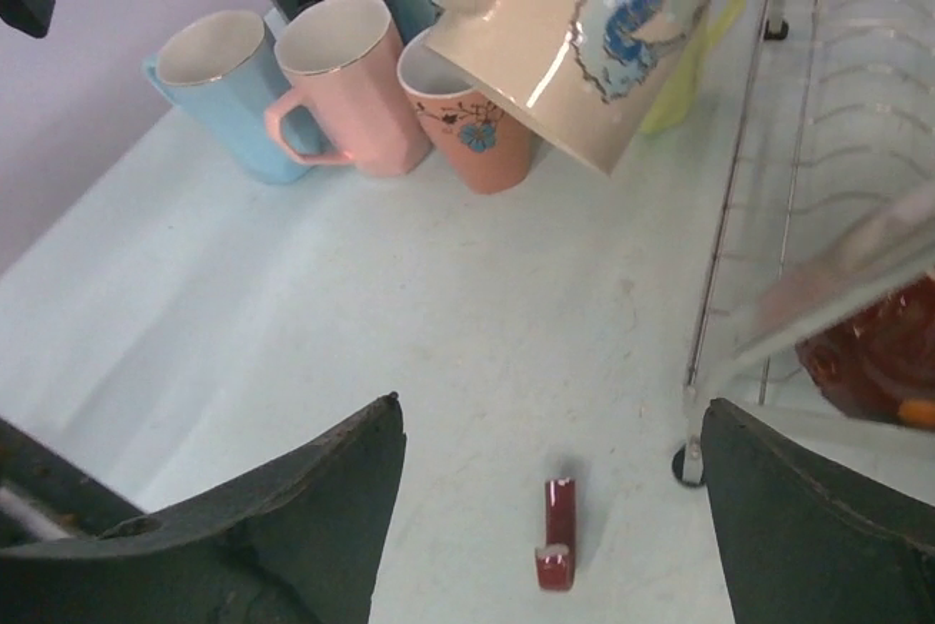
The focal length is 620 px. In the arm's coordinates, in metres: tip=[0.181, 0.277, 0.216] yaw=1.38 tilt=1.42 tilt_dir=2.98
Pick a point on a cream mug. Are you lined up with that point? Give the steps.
Cream mug: at (571, 60)
Going straight down, the gripper lands at: (623, 570)
Error right in the image ≈ 0.006 m, after correcting for the viewing angle (in raw pixels, the point is left of the landing spot)
Error up in the image ≈ 0.140 m
Image right, in the arm's axes = (cos(yaw), sin(yaw)) = (cos(1.38), sin(1.38)) = (0.190, 0.982)
Image up, in the arm's axes = (-sin(yaw), cos(yaw)) = (-0.982, 0.190)
Move = error right × image right + error up × image up = 0.006 × (0.190, 0.982) + 0.140 × (-0.982, 0.190) = (-0.136, 0.032) m
New position = tip + move = (0.181, 0.277) + (-0.136, 0.032) = (0.045, 0.309) m
Distance to move = √((-0.136)² + 0.032²) = 0.140 m
Lined up (within 0.02 m)? 0.140 ≥ 0.02, so no
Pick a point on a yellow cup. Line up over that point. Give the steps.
Yellow cup: at (671, 118)
Going straight down, the gripper lands at: (623, 570)
Error right in the image ≈ 0.054 m
Error up in the image ≈ 0.317 m
Image right, in the arm's axes = (cos(yaw), sin(yaw)) = (cos(1.38), sin(1.38)) = (0.190, 0.982)
Image up, in the arm's axes = (-sin(yaw), cos(yaw)) = (-0.982, 0.190)
Move = error right × image right + error up × image up = 0.054 × (0.190, 0.982) + 0.317 × (-0.982, 0.190) = (-0.301, 0.113) m
New position = tip + move = (0.181, 0.277) + (-0.301, 0.113) = (-0.120, 0.390) m
Distance to move = √((-0.301)² + 0.113²) = 0.322 m
Lined up before the move (within 0.02 m)? 0.322 ≥ 0.02, so no
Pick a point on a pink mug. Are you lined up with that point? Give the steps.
Pink mug: at (339, 43)
Going straight down, the gripper lands at: (623, 570)
Error right in the image ≈ -0.171 m
Error up in the image ≈ 0.335 m
Image right, in the arm's axes = (cos(yaw), sin(yaw)) = (cos(1.38), sin(1.38)) = (0.190, 0.982)
Image up, in the arm's axes = (-sin(yaw), cos(yaw)) = (-0.982, 0.190)
Move = error right × image right + error up × image up = -0.171 × (0.190, 0.982) + 0.335 × (-0.982, 0.190) = (-0.361, -0.104) m
New position = tip + move = (0.181, 0.277) + (-0.361, -0.104) = (-0.180, 0.173) m
Distance to move = √((-0.361)² + (-0.104)²) = 0.376 m
Lined up (within 0.02 m)? 0.376 ≥ 0.02, so no
